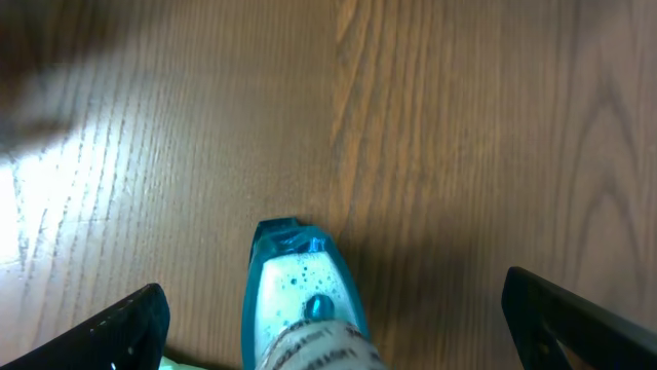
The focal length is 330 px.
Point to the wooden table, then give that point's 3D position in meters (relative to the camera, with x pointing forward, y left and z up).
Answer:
(462, 122), at (0.261, -0.108, 0.048)

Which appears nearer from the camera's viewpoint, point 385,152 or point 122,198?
point 122,198

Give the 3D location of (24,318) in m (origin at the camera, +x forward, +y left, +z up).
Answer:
(0.191, 0.174, -0.078)

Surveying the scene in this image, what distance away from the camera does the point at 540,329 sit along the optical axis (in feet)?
0.254

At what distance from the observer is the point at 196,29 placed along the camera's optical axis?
22.0cm

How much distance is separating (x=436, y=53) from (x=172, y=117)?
0.200 meters

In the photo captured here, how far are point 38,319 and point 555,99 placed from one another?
405 mm

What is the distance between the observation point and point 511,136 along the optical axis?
27.1 cm

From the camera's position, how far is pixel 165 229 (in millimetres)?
210

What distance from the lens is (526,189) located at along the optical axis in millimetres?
270

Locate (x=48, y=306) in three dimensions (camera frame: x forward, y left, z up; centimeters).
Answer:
(19.4, 16.3, -7.2)

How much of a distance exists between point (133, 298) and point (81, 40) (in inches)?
7.95

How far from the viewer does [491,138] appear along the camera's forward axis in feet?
0.873

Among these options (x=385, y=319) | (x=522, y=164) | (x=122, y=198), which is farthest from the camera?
(x=522, y=164)

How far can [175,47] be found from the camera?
216mm

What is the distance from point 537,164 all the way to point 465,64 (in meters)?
0.103

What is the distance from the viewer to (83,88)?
204 millimetres

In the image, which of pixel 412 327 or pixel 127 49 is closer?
pixel 127 49
